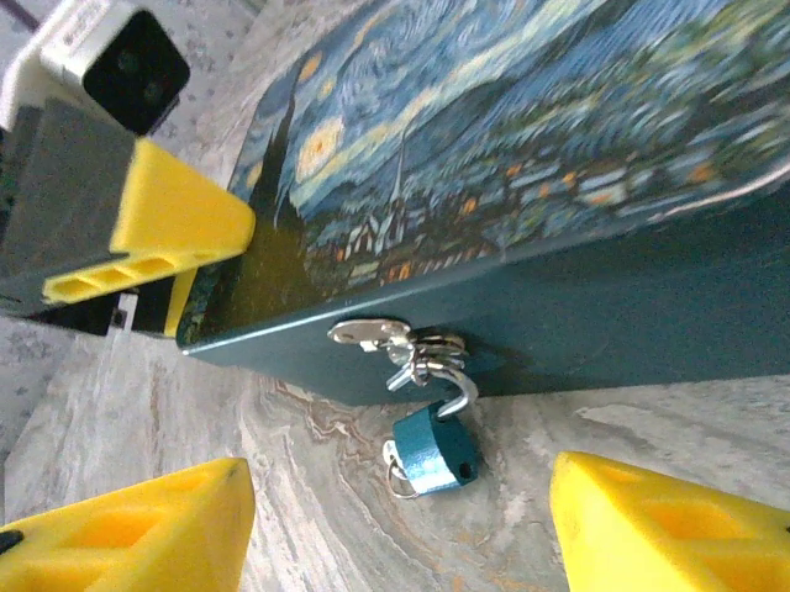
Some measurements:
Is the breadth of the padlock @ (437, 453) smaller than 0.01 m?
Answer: Nope.
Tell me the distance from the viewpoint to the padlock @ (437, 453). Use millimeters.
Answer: Estimated at 142 mm.
